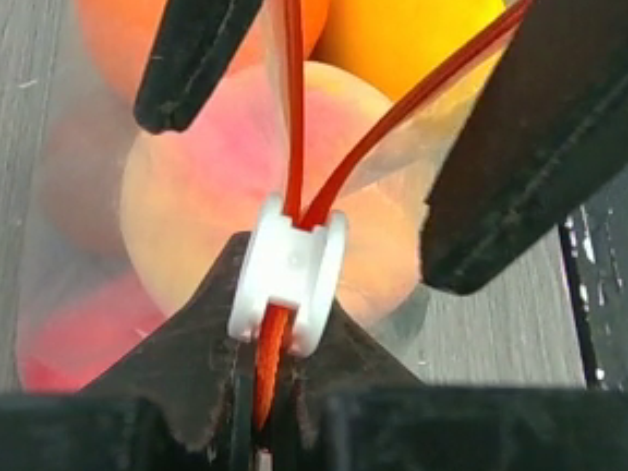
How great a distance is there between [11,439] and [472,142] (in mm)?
71

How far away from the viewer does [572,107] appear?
0.254 ft

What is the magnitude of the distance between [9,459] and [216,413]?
0.044 meters

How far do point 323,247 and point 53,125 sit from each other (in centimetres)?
27.0

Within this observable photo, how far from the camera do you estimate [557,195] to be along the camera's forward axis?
0.083m

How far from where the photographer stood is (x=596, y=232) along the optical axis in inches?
15.64

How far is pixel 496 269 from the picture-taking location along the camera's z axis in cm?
9.1

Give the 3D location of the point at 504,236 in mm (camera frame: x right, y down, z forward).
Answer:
(19, 0, 87)

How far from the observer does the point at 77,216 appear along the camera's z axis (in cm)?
33.9

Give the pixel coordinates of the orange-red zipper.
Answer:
(293, 66)

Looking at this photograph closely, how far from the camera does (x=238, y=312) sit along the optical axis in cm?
10.6

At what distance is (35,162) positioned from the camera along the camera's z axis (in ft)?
1.133

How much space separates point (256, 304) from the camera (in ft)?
0.354

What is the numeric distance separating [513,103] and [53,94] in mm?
307

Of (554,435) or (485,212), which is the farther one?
(485,212)

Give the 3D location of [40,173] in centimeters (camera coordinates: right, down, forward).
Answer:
(-11.2, -2.6, 34.4)
